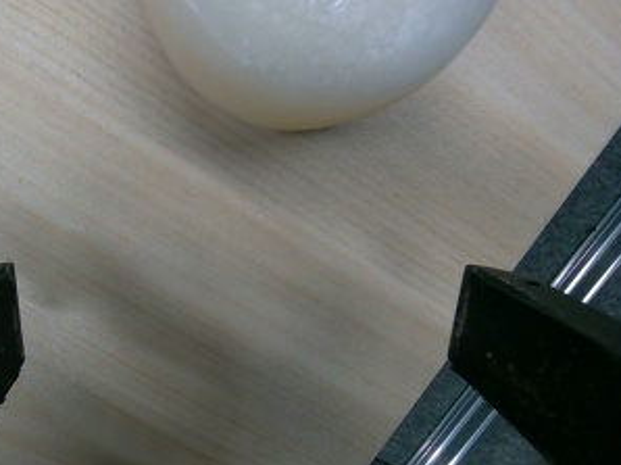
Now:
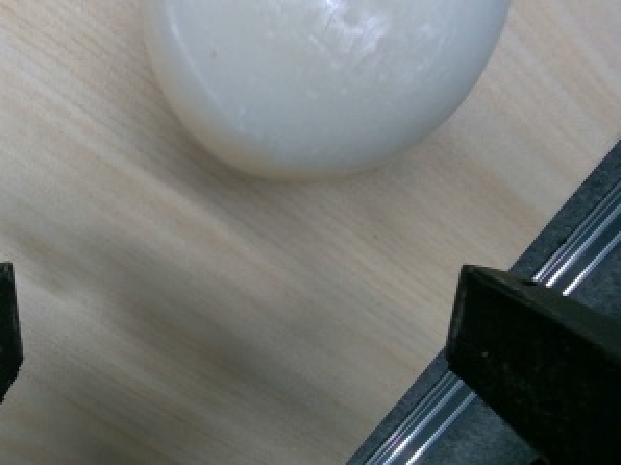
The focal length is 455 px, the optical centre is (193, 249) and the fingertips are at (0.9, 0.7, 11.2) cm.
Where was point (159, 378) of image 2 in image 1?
[176, 362]
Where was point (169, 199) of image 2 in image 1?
[176, 166]
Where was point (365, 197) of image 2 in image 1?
[384, 152]
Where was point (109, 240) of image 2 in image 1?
[115, 214]
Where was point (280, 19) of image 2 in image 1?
out of view
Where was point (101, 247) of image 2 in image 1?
[107, 221]
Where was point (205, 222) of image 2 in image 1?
[214, 189]
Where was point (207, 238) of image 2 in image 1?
[218, 207]
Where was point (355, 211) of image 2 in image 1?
[374, 169]
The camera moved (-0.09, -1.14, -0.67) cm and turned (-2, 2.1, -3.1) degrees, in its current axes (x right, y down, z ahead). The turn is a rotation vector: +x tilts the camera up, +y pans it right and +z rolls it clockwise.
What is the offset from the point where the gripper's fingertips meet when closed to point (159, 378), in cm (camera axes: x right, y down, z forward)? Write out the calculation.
Match in image 1: (176, 362)
Lens distortion: small
Corrected for the turn = (176, 362) rotated by (2, -2.1, 3.1) degrees = (154, 344)
Parallax in y = 344 − 378 = -34 px
Pixels from centre = 344 − 249 = 95 px
Depth = (focal length × move down − pixels from centre × move ahead) ÷ parallax = (455 × (-1.14) − 95 × (-0.67)) ÷ (-34) = (-518.7 − (-63.65)) ÷ (-34) = -455.05 ÷ (-34) = 13.4 cm
Right of the camera = (x − centre x) × depth ÷ focal length = (159 − 193) × 13.4 ÷ 455 = -1.0 cm
Down from the camera = (y − centre y) × depth ÷ focal length = (378 − 249) × 13.4 ÷ 455 = 3.8 cm
Offset = (right, down, depth) − fingertips = (-1.0, 3.8, 13.4) − (0.9, 0.7, 11.2) = (-1.9, 3.1, 2.2) cm
Between the fingers? no
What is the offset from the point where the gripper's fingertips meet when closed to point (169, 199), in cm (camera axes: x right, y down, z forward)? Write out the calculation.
Match in image 1: (176, 166)
Lens distortion: small
Corrected for the turn = (176, 166) rotated by (2, -2.1, 3.1) degrees = (164, 148)
Parallax in y = 148 − 199 = -51 px
Pixels from centre = 148 − 249 = -101 px
Depth = (focal length × move down − pixels from centre × move ahead) ÷ parallax = (455 × (-1.14) − (-101) × (-0.67)) ÷ (-51) = (-518.7 − 67.67) ÷ (-51) = -586.37 ÷ (-51) = 11.5 cm
Right of the camera = (x − centre x) × depth ÷ focal length = (169 − 193) × 11.5 ÷ 455 = -0.6 cm
Down from the camera = (y − centre y) × depth ÷ focal length = (199 − 249) × 11.5 ÷ 455 = -1.3 cm
Offset = (right, down, depth) − fingertips = (-0.6, -1.3, 11.5) − (0.9, 0.7, 11.2) = (-1.5, -2.0, 0.3) cm
Between the fingers? maybe
